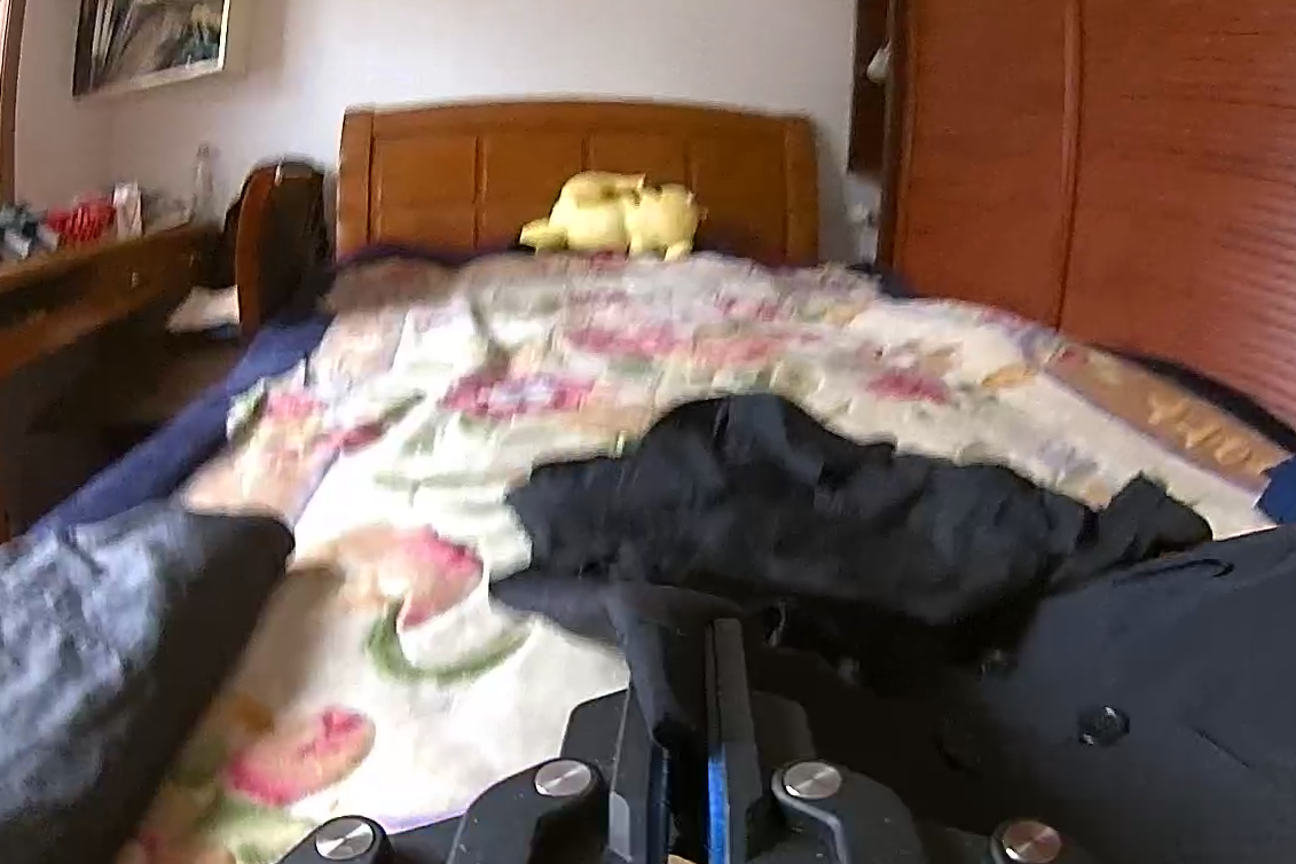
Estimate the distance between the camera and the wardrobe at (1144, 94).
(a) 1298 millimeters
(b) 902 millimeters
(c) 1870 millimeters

b

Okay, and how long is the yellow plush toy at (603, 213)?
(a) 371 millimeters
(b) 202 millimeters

a

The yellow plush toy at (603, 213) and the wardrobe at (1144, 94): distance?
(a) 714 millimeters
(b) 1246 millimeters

b

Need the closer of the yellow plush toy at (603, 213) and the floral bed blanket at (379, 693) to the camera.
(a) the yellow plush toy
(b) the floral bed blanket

b

